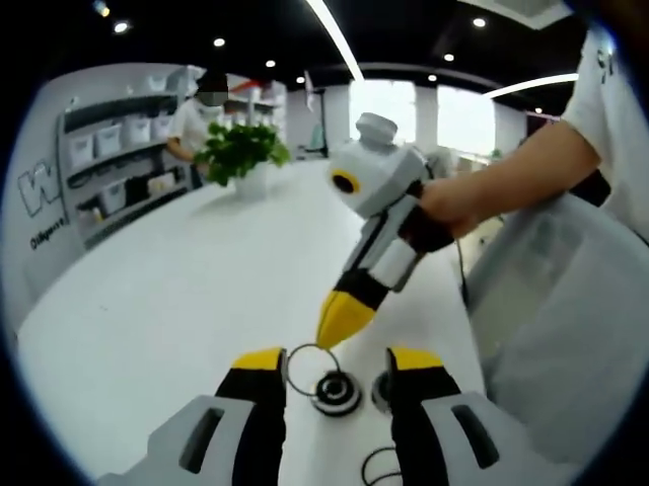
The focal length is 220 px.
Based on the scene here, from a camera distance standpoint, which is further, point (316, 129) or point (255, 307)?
point (316, 129)

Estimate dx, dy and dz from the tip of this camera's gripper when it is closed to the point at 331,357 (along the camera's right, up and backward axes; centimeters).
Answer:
(-0.4, -5.1, -8.0)

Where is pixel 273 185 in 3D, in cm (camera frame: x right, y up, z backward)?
(-26.1, 28.0, -91.3)

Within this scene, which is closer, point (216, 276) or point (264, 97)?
point (216, 276)

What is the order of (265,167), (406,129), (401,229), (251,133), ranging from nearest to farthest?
(401,229) → (251,133) → (265,167) → (406,129)

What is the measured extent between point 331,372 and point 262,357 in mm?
95

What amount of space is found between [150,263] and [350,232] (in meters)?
0.463

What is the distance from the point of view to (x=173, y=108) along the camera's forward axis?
1.666 meters

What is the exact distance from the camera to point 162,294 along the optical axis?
27.6 cm

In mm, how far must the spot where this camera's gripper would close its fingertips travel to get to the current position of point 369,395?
88

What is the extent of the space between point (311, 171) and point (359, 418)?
120.9 cm

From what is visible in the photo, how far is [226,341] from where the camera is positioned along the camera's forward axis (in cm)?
21.0

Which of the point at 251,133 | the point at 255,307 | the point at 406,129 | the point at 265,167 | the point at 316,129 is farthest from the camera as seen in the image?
the point at 406,129

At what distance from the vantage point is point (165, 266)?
351 millimetres

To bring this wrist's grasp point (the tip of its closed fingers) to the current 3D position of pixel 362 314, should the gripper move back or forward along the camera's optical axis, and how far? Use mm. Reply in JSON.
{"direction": "forward", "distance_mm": 28}

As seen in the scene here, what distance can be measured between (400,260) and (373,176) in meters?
0.067

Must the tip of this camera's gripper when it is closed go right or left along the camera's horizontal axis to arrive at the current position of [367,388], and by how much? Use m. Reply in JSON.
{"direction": "right", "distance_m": 0.029}

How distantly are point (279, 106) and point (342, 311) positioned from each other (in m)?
4.732

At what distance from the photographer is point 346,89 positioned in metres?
4.142

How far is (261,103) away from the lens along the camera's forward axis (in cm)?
295.6

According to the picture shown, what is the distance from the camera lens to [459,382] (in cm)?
15.2

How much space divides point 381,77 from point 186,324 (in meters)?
5.651

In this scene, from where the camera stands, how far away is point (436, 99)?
147.89 inches

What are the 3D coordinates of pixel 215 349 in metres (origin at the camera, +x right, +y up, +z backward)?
(-0.131, -0.114, -0.198)

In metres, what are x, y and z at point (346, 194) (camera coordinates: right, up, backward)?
(0.013, 0.049, -0.192)

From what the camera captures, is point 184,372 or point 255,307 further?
point 255,307

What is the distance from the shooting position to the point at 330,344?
0.149 m
